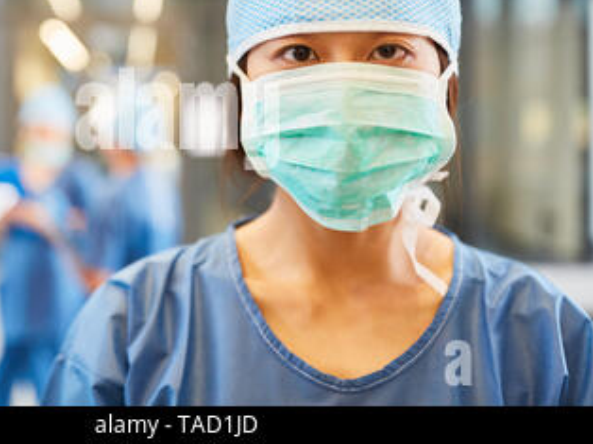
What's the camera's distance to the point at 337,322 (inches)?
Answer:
36 in
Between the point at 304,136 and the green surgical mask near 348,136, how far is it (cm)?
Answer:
4 cm
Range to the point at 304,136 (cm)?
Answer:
86 cm
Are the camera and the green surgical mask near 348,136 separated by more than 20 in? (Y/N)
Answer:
Y
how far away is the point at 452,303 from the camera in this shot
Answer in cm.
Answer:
90 cm
